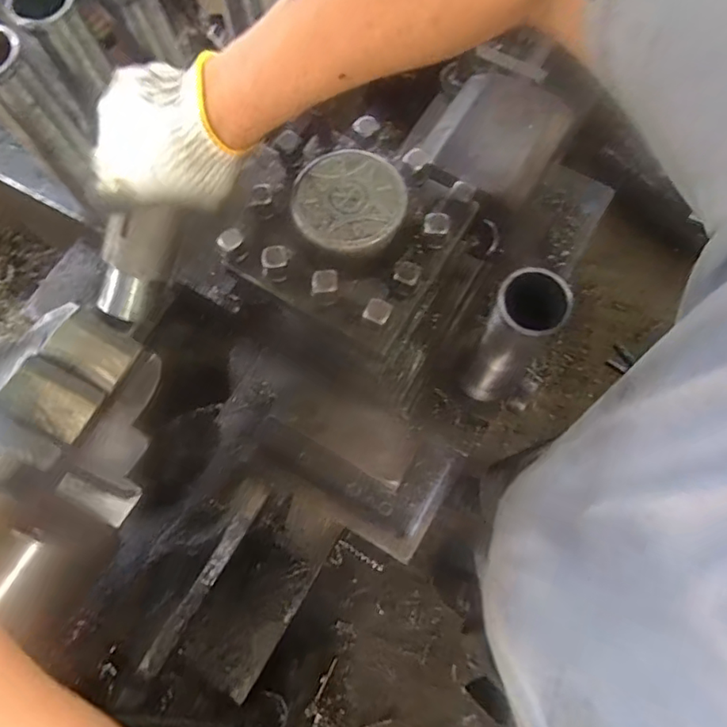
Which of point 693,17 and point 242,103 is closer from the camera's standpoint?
point 693,17

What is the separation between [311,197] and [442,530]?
3.661ft

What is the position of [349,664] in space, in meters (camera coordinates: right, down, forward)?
(-0.032, 0.700, 1.288)

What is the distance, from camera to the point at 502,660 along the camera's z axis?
390mm

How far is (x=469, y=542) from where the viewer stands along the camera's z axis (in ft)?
4.40

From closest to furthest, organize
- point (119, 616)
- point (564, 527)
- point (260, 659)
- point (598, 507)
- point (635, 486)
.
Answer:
point (635, 486), point (598, 507), point (564, 527), point (119, 616), point (260, 659)

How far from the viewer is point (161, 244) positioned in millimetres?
443

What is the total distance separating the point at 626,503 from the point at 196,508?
0.43 metres

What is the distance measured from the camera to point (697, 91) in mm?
230

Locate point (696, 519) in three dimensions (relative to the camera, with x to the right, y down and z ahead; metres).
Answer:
(0.141, 0.066, 0.235)

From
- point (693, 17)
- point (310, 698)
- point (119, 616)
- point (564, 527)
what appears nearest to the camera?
point (693, 17)

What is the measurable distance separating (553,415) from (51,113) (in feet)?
4.25

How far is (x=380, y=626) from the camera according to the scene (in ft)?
4.30

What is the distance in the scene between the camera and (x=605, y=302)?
153.7 centimetres

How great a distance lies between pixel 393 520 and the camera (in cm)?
54.8

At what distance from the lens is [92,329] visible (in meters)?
0.43

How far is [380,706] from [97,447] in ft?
3.67

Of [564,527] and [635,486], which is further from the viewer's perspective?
[564,527]

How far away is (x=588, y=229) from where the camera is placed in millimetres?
626

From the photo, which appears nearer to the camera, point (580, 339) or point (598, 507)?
point (598, 507)

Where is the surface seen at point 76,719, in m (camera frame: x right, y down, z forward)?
(-0.130, 0.161, 0.250)

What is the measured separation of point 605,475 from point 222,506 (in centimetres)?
39.5

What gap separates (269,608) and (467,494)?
0.83 metres
